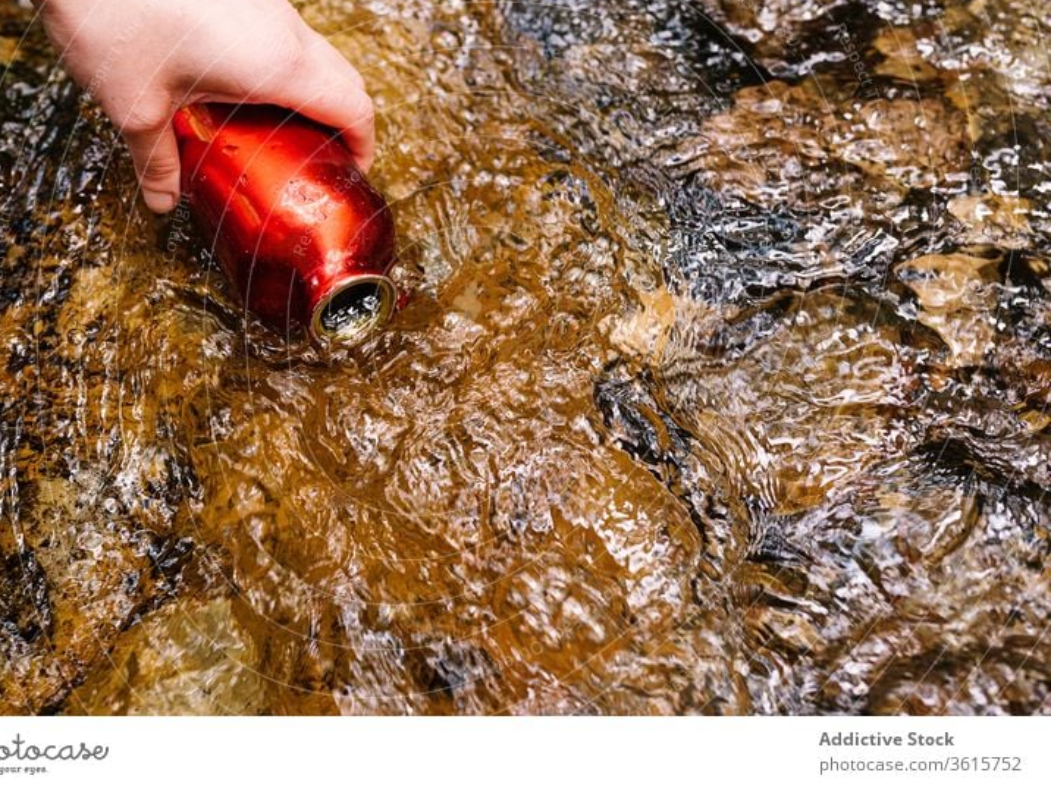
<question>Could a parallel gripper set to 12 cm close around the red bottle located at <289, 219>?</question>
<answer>yep</answer>
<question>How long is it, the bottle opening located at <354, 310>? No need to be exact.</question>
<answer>5 cm</answer>
